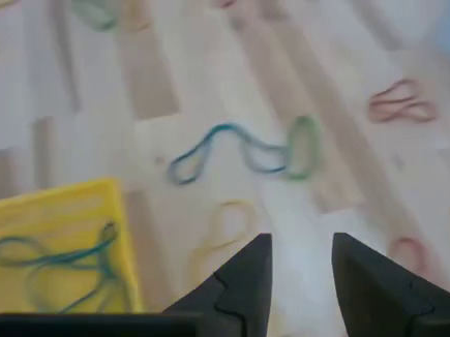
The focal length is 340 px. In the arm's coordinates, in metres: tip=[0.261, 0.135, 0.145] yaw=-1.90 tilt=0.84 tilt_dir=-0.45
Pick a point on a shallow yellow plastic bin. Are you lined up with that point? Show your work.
Shallow yellow plastic bin: pixel (59, 216)
Going straight down, the gripper lands at: (256, 311)
Error right in the picture ≈ -0.143 m
Error up in the picture ≈ 0.056 m
Picture right, in the arm's axes = (cos(yaw), sin(yaw)) = (cos(-1.90), sin(-1.90)) = (-0.323, -0.946)
Picture up, in the arm's axes = (-sin(yaw), cos(yaw)) = (0.946, -0.323)
Move = error right × picture right + error up × picture up = -0.143 × (-0.323, -0.946) + 0.056 × (0.946, -0.323) = (0.099, 0.117) m
Target = tip + move = (0.261, 0.135) + (0.099, 0.117) = (0.360, 0.252) m
Length of the move = √(0.099² + 0.117²) = 0.153 m
Lined up (within 0.02 m)? 0.153 ≥ 0.02, so no
